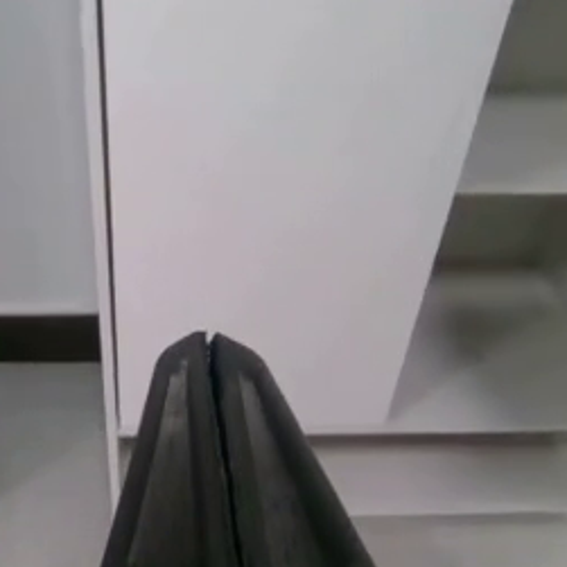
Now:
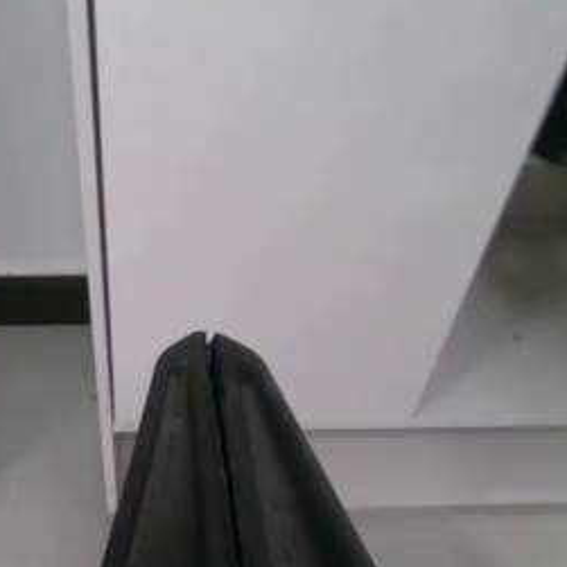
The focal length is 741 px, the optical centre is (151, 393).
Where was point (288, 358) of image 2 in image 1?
[271, 363]
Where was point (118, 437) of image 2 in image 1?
[122, 443]
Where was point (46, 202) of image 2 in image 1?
[60, 247]
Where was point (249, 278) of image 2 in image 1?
[234, 288]
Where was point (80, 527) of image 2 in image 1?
[87, 535]
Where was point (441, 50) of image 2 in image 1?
[380, 89]
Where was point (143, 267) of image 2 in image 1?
[143, 277]
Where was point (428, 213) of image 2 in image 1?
[382, 228]
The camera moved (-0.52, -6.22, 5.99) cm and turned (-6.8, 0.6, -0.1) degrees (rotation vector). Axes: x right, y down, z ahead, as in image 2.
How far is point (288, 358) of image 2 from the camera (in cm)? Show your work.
In image 1: (271, 363)
Lens distortion: small
With the camera's turn undone = (271, 363) rotated by (6.8, -0.6, 0.1) degrees = (265, 274)
Disparity in y = 274 - 358 = -84 px
Pixels from centre = 274 - 393 = -119 px
Depth = (focal length · move down - pixels from centre · move ahead) / disparity = (741 · (-6.22) - (-119) · 5.99) / (-84) = (-4609.02 - (-712.81)) / (-84) = -3896.21 / (-84) = 46.4 cm
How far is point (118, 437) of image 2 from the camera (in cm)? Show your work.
In image 1: (122, 443)
Lens distortion: small
With the camera's turn undone = (122, 443) rotated by (6.8, -0.6, 0.1) degrees = (114, 355)
Disparity in y = 355 - 437 = -82 px
Pixels from centre = 355 - 393 = -38 px
Depth = (focal length · move down - pixels from centre · move ahead) / disparity = (741 · (-6.22) - (-38) · 5.99) / (-82) = (-4609.02 - (-227.62)) / (-82) = -4381.4 / (-82) = 53.4 cm
